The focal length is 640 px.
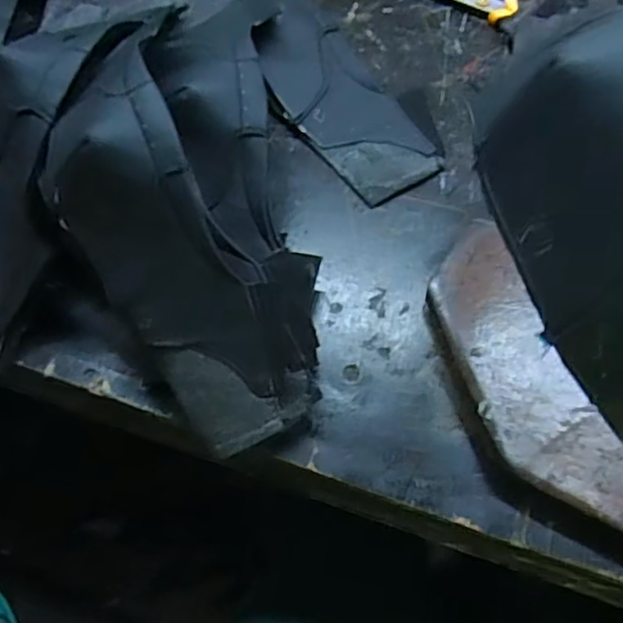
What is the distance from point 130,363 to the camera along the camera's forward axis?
1.368ft

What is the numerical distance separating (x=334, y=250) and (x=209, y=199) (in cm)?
9.4

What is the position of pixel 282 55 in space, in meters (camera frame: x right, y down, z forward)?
(-0.022, -0.196, 0.500)

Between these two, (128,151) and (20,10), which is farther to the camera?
(20,10)

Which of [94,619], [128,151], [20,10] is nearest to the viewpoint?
[128,151]

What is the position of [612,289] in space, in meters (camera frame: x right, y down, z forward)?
(0.099, -0.007, 0.210)

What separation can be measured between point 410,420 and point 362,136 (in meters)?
0.22

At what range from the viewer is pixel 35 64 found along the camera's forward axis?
404 mm

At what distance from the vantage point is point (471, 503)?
0.37 metres

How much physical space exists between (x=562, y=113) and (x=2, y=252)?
13.80 inches

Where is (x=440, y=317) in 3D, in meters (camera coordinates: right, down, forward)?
(0.082, 0.004, 0.411)

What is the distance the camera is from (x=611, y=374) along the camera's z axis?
22.4 centimetres

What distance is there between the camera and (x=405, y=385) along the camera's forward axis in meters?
0.41

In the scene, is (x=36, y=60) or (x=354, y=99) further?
(x=354, y=99)

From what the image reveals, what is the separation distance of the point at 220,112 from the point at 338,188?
0.11 m

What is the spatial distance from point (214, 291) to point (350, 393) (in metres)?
0.11

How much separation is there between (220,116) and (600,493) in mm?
317

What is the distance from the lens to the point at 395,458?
38.5 centimetres

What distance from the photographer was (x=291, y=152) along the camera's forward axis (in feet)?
1.61

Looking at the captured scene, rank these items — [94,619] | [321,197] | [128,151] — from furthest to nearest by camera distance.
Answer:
[94,619], [321,197], [128,151]

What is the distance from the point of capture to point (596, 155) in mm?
205

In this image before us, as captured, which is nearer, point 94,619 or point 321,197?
point 321,197

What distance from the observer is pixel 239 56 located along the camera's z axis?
42.4 cm
